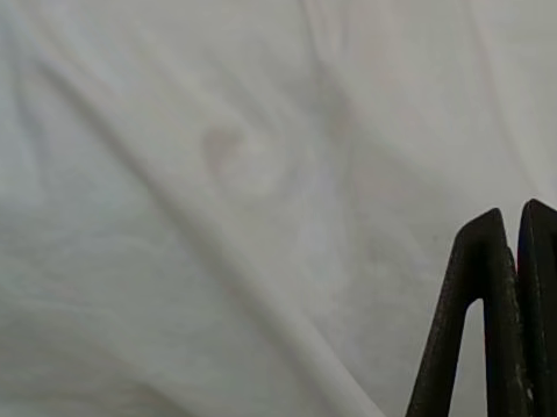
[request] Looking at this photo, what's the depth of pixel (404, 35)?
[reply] I'd estimate 33.9 cm.
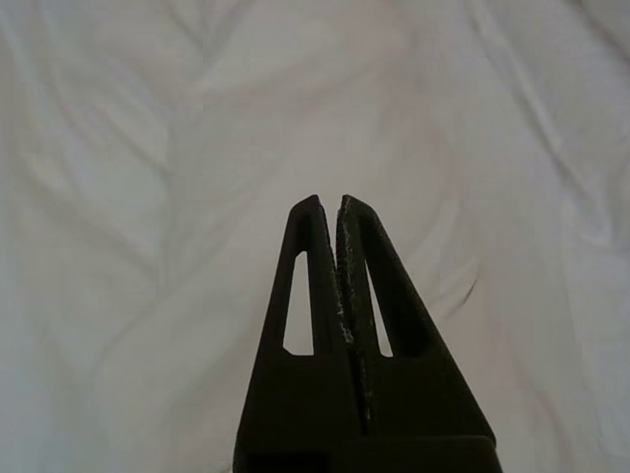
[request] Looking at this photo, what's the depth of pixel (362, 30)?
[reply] I'd estimate 47.5 cm.
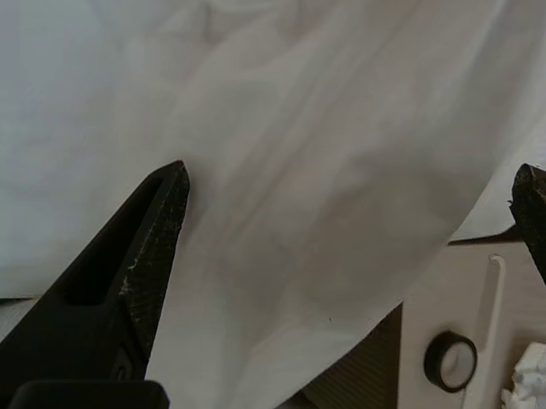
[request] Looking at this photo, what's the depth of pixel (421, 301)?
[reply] I'd estimate 39.6 cm.
